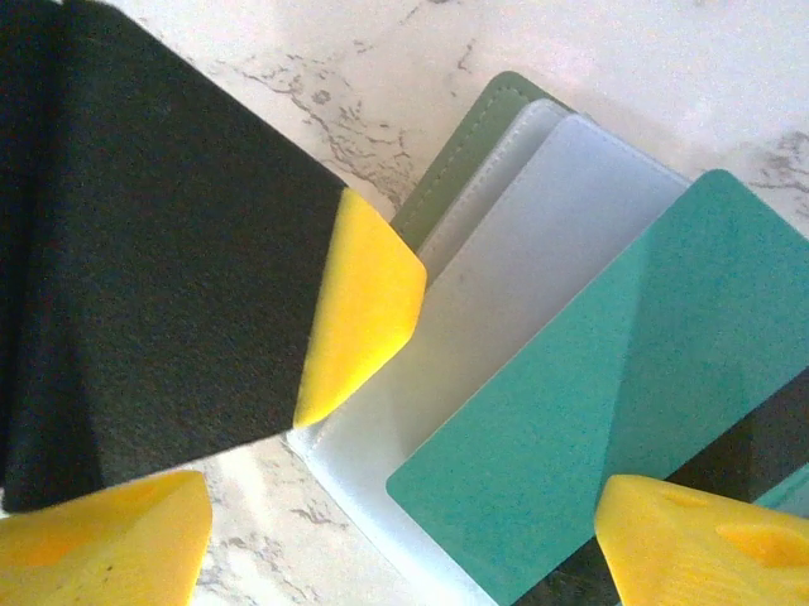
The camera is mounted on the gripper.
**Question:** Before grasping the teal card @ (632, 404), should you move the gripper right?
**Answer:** yes

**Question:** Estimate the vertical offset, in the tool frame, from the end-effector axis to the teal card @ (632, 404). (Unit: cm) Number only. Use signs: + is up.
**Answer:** 1.9

